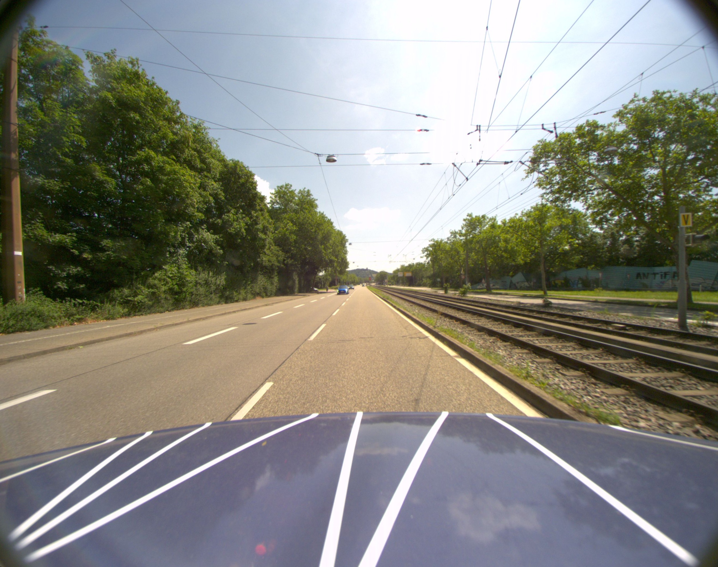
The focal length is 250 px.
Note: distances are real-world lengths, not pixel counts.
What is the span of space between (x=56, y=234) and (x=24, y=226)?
2.82 meters

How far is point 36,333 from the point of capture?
9.23 metres

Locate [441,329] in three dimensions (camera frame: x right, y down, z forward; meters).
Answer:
(2.66, 1.41, 8.28)

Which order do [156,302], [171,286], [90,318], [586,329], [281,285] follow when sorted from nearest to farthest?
1. [586,329]
2. [90,318]
3. [156,302]
4. [171,286]
5. [281,285]

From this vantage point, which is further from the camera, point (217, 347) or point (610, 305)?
point (610, 305)

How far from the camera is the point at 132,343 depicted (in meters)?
8.49

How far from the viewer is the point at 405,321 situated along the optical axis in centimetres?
1101

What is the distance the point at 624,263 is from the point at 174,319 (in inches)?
2545

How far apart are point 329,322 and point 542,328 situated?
7876mm

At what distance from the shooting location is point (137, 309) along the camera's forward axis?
13394 millimetres

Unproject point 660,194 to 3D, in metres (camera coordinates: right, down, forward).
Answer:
(21.88, -6.67, 18.36)

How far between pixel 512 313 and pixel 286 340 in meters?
11.4

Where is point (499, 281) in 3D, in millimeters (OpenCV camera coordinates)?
(35531, -1278, 64348)

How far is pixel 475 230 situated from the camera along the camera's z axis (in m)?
37.4

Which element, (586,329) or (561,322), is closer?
(586,329)

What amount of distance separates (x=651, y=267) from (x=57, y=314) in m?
65.8

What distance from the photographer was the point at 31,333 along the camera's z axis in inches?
359

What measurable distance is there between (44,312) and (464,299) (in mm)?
24995

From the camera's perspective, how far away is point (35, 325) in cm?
923

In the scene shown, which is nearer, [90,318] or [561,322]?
[561,322]

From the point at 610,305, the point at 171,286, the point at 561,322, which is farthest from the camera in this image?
the point at 610,305

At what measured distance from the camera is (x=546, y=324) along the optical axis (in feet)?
30.0

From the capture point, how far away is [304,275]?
4976 centimetres
